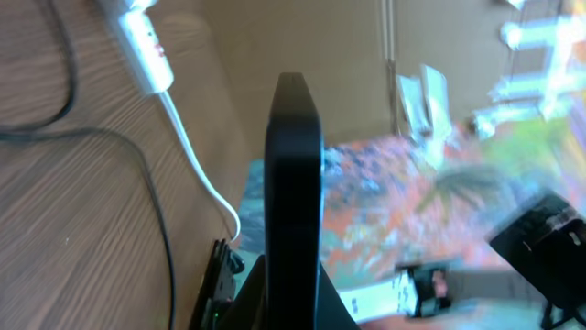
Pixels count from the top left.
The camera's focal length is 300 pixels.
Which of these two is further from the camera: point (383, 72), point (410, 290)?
point (383, 72)
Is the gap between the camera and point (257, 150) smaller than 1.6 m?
yes
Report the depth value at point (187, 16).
about 0.614 m
